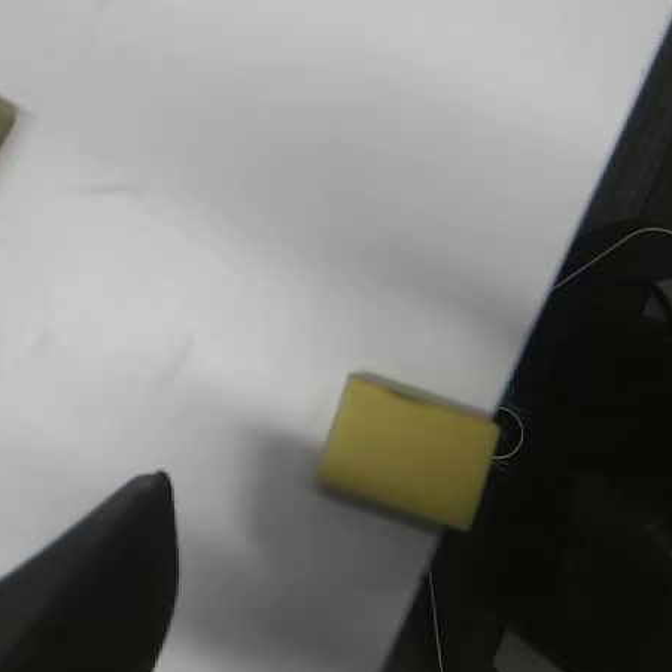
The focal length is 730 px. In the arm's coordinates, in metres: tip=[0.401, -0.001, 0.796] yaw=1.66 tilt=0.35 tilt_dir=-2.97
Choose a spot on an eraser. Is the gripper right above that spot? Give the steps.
Eraser: pixel (410, 452)
Spot straight below the gripper: (368, 494)
Error right in the image ≈ 0.008 m
Error up in the image ≈ 0.008 m
Image right, in the arm's axes = (cos(yaw), sin(yaw)) = (cos(1.66), sin(1.66)) = (-0.089, 0.996)
Image up, in the arm's axes = (-sin(yaw), cos(yaw)) = (-0.996, -0.089)
Move = error right × image right + error up × image up = 0.008 × (-0.089, 0.996) + 0.008 × (-0.996, -0.089) = (-0.009, 0.007) m
Target = tip + move = (0.401, -0.001) + (-0.009, 0.007) = (0.392, 0.006) m
Length of the move = √((-0.009)² + 0.007²) = 0.011 m
Lined up (within 0.02 m)? 0.011 < 0.02, so yes
